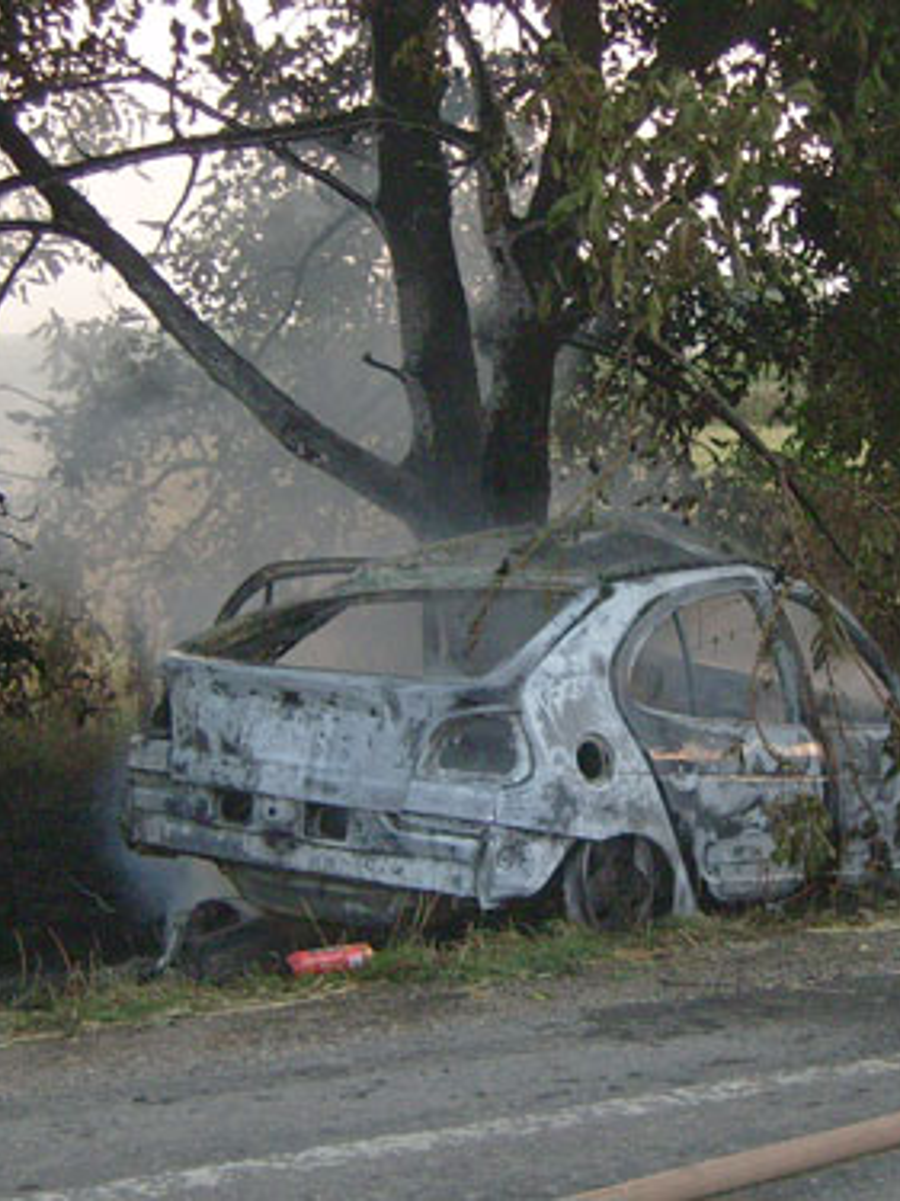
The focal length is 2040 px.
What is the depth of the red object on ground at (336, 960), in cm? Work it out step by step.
Edge pixels: (286, 965), (375, 954)
Physical size ≈ 29.7 cm
Size in the image = √((375 - 286)² + (965 - 954)²) = 90 px
Depth = focal length · physical size / size in the image = 2040 · 29.7 / 90 = 673.2 cm
